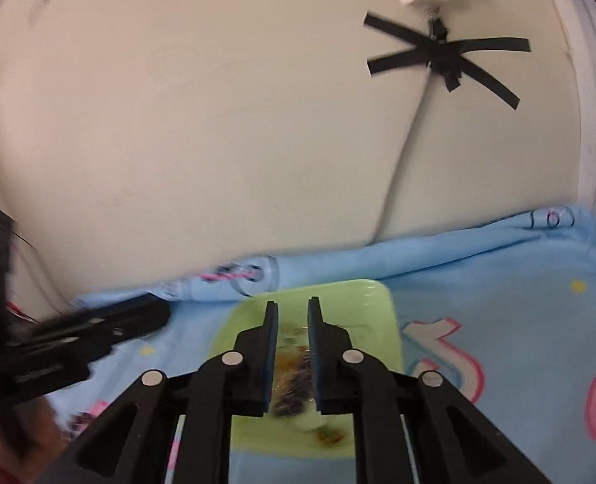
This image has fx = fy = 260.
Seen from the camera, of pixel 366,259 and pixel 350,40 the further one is pixel 366,259.
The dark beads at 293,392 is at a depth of 8.5 inches.
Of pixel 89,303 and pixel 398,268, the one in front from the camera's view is pixel 398,268.
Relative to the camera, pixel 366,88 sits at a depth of 9.2 inches.
